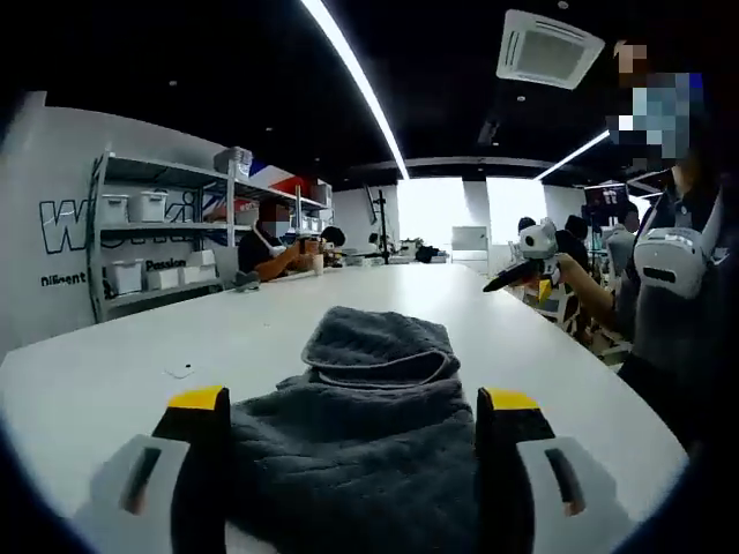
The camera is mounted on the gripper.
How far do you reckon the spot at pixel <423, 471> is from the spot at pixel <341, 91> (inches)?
131 inches.
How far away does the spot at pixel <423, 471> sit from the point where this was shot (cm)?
10 centimeters.
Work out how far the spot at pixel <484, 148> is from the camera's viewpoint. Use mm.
4106 millimeters.
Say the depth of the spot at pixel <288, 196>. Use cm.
349 centimeters.
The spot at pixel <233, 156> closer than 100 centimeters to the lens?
No.
